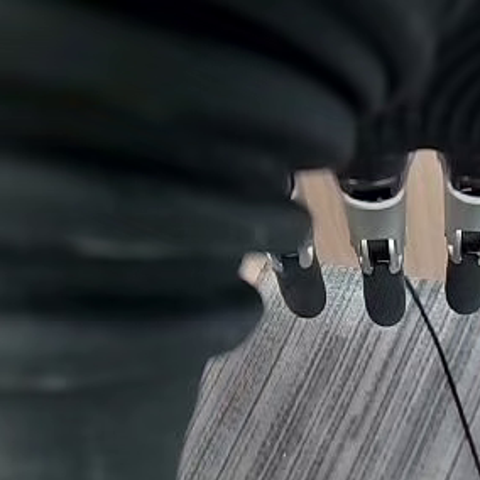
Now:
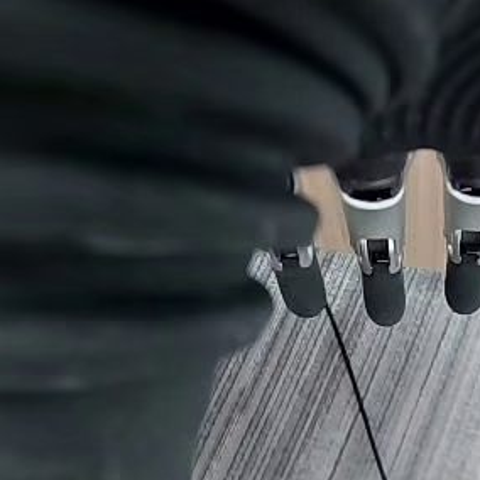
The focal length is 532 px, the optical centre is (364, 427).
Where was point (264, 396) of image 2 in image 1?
[374, 423]
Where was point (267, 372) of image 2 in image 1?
[377, 400]
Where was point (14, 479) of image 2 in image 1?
on the gripper
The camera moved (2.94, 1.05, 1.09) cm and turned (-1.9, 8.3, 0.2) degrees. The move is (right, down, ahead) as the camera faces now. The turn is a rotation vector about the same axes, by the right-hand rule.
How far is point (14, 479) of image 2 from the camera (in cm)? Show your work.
Same point in image 1: it moves with the camera, so can't triangulate
Depth by eye ≈ 5.3 cm
